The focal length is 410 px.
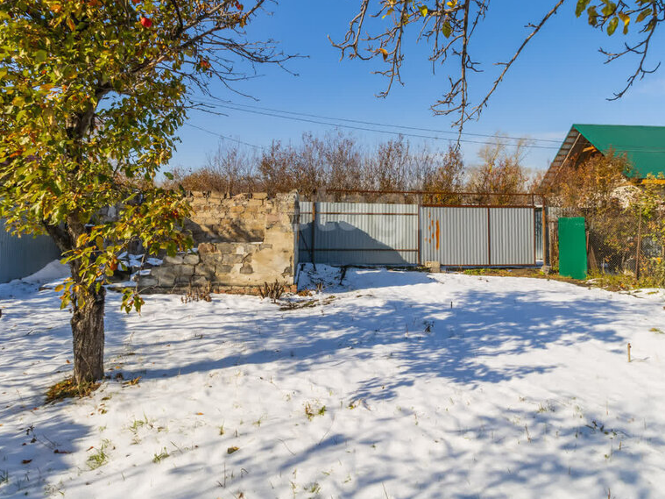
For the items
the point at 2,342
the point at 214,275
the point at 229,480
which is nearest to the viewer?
the point at 229,480

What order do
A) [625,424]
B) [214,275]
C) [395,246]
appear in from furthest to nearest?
1. [395,246]
2. [214,275]
3. [625,424]

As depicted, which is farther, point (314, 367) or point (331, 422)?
point (314, 367)

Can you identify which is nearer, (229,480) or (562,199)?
(229,480)

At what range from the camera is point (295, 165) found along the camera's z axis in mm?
20552

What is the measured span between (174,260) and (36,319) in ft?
8.16

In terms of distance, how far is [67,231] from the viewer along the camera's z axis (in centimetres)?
433

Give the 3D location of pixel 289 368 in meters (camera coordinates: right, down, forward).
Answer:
(-0.48, 1.36, 4.68)

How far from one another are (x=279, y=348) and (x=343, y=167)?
16.7 m

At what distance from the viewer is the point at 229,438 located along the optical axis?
10.5 feet

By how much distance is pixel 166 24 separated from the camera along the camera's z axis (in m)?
4.26

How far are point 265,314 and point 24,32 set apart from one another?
492cm

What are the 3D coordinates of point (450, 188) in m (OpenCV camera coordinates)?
(5.50, -2.83, 18.63)

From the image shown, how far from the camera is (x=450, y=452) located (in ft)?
9.75

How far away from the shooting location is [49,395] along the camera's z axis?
4.03 metres

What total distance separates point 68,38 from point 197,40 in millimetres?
1186

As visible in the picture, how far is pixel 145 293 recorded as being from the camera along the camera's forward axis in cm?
844

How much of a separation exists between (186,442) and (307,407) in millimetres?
1027

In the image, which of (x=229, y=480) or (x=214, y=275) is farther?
(x=214, y=275)

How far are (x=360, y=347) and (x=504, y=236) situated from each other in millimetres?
9312

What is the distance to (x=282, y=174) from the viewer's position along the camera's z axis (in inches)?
803

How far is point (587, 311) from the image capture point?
7.20m

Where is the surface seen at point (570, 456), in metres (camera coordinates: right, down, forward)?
(1.72, 1.49, 2.87)
